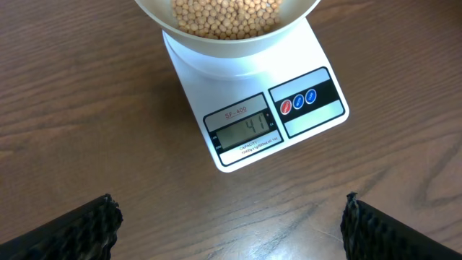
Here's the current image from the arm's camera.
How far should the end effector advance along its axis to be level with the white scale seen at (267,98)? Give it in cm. Ignoring sideways offset, the white scale seen at (267,98) is ahead of the fingertips along the gripper's pointing direction by 16.3 cm.
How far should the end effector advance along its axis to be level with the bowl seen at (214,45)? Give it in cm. Ignoring sideways offset, the bowl seen at (214,45) is ahead of the fingertips along the gripper's pointing direction by 10.6 cm.
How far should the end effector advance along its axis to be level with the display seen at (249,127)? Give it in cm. Ignoring sideways offset, the display seen at (249,127) is ahead of the fingertips along the gripper's pointing direction by 14.7 cm.
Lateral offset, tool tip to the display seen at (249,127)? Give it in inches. The TCP must translate sideways to align with the display seen at (249,127), by 0.7 in right.
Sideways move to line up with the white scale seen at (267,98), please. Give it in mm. The left-right offset of the white scale seen at (267,98) with respect to the end effector is 36 mm right.
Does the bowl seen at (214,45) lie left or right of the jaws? From the hand's current position, the bowl seen at (214,45) is to the left.
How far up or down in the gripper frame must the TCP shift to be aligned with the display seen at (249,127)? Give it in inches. In the tool frame, the vertical correction needed to align with the display seen at (249,127) is 1.2 in down.
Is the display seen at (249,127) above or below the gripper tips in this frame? The display seen at (249,127) appears above the gripper tips in the frame.
